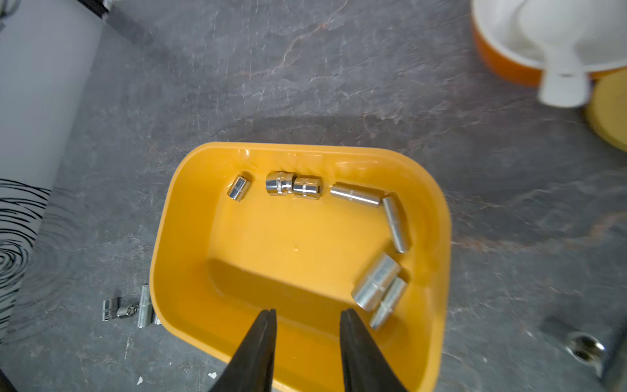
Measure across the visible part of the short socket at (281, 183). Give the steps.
True size: about 3.0 cm
Edges: (265, 183), (293, 183)
Apparent size = 293 - 265 = 28 px
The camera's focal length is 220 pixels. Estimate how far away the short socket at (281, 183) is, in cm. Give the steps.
Depth = focal length * true size / apparent size = 220 * 3.0 / 28 = 23.6 cm
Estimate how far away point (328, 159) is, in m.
0.179
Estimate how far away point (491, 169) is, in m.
0.183
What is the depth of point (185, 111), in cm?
33.3
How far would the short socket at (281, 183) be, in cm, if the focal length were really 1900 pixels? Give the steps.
Depth = focal length * true size / apparent size = 1900 * 3.0 / 28 = 203.6 cm
